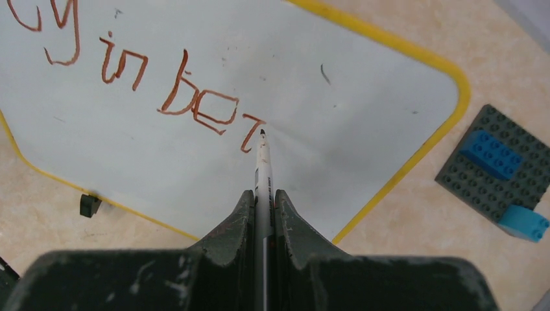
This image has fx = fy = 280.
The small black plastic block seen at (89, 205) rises 42mm from the tabletop.
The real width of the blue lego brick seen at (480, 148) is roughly 37mm.
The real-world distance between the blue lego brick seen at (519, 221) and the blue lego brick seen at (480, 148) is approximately 103mm.
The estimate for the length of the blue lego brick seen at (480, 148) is 68mm.
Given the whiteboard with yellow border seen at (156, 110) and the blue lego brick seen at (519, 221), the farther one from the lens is the blue lego brick.
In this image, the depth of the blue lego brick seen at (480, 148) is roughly 346mm.
